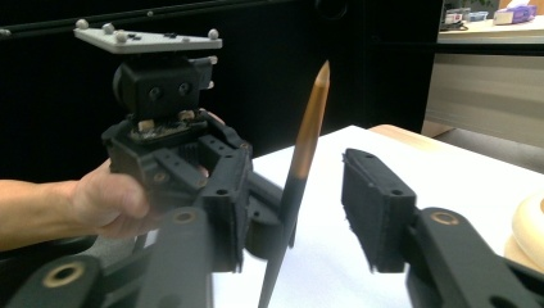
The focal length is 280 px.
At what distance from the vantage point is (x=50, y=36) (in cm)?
91.3

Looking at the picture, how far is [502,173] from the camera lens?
1.458 feet

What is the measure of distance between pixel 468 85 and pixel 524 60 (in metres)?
0.24

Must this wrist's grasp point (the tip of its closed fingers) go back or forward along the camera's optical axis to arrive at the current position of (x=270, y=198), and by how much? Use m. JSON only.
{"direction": "forward", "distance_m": 0.019}

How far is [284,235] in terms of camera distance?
0.12 metres

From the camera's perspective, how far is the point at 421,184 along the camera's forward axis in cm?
42.0

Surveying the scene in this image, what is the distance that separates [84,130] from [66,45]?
29.7cm

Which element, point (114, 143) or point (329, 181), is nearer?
point (114, 143)

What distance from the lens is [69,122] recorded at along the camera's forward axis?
101.4 centimetres

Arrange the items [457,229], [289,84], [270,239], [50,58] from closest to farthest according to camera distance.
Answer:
[457,229], [270,239], [50,58], [289,84]

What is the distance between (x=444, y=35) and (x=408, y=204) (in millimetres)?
1728

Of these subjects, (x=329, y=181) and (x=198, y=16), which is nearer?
(x=329, y=181)

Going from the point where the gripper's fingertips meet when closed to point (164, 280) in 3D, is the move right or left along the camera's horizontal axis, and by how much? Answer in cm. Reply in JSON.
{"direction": "left", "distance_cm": 2.9}

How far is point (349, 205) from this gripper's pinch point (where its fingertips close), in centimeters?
2.8

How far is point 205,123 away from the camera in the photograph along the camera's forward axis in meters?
0.19

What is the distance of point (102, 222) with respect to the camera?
0.21m

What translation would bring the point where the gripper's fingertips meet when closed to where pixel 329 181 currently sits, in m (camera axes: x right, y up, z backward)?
(0.087, -0.041, -0.352)

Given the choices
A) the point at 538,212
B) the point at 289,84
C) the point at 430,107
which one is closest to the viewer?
the point at 538,212

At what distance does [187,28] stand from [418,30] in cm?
96.5

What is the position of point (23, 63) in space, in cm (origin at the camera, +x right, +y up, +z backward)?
(-81.1, 29.3, -90.6)

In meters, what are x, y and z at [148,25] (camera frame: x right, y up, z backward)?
(-0.454, 0.471, -1.020)

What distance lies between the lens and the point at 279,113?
134.6 centimetres

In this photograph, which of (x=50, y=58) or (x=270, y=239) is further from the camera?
(x=50, y=58)

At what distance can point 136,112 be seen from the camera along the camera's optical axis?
0.17 metres

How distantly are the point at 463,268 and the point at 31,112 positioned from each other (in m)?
1.26

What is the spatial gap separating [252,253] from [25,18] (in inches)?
46.58

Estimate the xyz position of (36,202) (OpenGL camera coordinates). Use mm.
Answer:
(-205, -43, -242)
